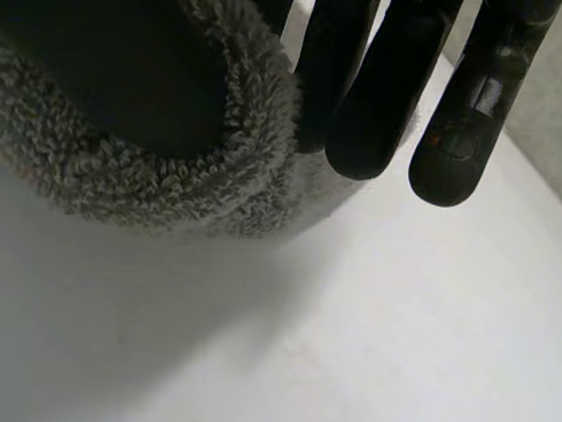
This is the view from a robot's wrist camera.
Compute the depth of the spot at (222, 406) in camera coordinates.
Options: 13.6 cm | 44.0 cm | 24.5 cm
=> 13.6 cm
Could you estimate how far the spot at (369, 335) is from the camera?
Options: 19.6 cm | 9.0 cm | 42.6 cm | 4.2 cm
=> 19.6 cm
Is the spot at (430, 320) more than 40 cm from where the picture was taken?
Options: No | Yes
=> No
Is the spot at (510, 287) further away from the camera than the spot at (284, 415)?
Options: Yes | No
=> Yes
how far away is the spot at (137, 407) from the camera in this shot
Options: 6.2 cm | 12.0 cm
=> 12.0 cm
